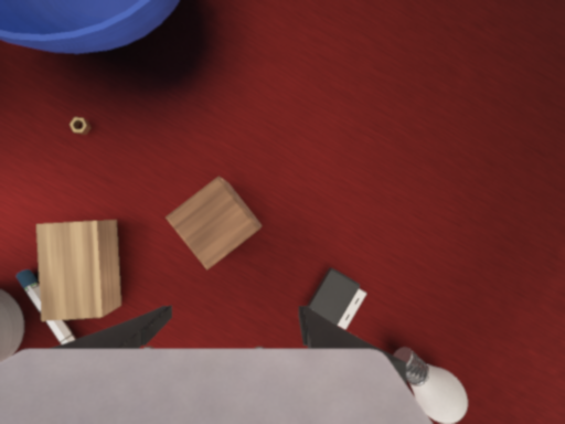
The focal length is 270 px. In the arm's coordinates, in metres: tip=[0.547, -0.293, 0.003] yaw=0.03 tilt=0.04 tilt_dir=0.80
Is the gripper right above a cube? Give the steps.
Cube: pixel (213, 222)
Spot straight below the gripper: (245, 284)
Offset right in the image ~ -0.015 m
Offset up in the image ~ 0.046 m
Image right, in the arm's axes = (cos(yaw), sin(yaw)) = (cos(0.03), sin(0.03)) = (1.000, 0.030)
Image up, in the arm's axes = (-sin(yaw), cos(yaw)) = (-0.030, 1.000)
Move = offset right * image right + offset up * image up = -0.015 * (1.000, 0.030) + 0.046 * (-0.030, 1.000) = (-0.016, 0.046) m
Target = tip + move = (0.547, -0.293) + (-0.016, 0.046) = (0.531, -0.247) m
Length of the move = sqrt((-0.016)**2 + 0.046**2) = 0.049 m
Lined up (within 0.02 m)? 0.049 >= 0.02, so no
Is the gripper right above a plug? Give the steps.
Plug: pixel (337, 298)
Spot straight below the gripper: (245, 284)
Offset right in the image ~ 0.065 m
Offset up in the image ~ -0.008 m
Image right, in the arm's axes = (cos(yaw), sin(yaw)) = (cos(0.03), sin(0.03)) = (1.000, 0.030)
Image up, in the arm's axes = (-sin(yaw), cos(yaw)) = (-0.030, 1.000)
Move = offset right * image right + offset up * image up = 0.065 * (1.000, 0.030) + (-0.008) * (-0.030, 1.000) = (0.065, -0.006) m
Target = tip + move = (0.547, -0.293) + (0.065, -0.006) = (0.612, -0.299) m
Length of the move = sqrt(0.065**2 + (-0.006)**2) = 0.065 m
Lined up (within 0.02 m)? 0.065 >= 0.02, so no
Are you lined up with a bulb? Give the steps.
Bulb: pixel (434, 389)
Spot straight below the gripper: (245, 284)
Offset right in the image ~ 0.123 m
Offset up in the image ~ -0.061 m
Image right, in the arm's axes = (cos(yaw), sin(yaw)) = (cos(0.03), sin(0.03)) = (1.000, 0.030)
Image up, in the arm's axes = (-sin(yaw), cos(yaw)) = (-0.030, 1.000)
Move = offset right * image right + offset up * image up = 0.123 * (1.000, 0.030) + (-0.061) * (-0.030, 1.000) = (0.125, -0.057) m
Target = tip + move = (0.547, -0.293) + (0.125, -0.057) = (0.672, -0.350) m
Length of the move = sqrt(0.125**2 + (-0.057)**2) = 0.137 m
Lined up (within 0.02 m)? 0.137 >= 0.02, so no
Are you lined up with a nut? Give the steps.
Nut: pixel (77, 123)
Spot straight below the gripper: (245, 284)
Offset right in the image ~ -0.116 m
Offset up in the image ~ 0.114 m
Image right, in the arm's axes = (cos(yaw), sin(yaw)) = (cos(0.03), sin(0.03)) = (1.000, 0.030)
Image up, in the arm's axes = (-sin(yaw), cos(yaw)) = (-0.030, 1.000)
Move = offset right * image right + offset up * image up = -0.116 * (1.000, 0.030) + 0.114 * (-0.030, 1.000) = (-0.119, 0.111) m
Target = tip + move = (0.547, -0.293) + (-0.119, 0.111) = (0.428, -0.182) m
Length of the move = sqrt((-0.119)**2 + 0.111**2) = 0.163 m
Lined up (within 0.02 m)? 0.163 >= 0.02, so no
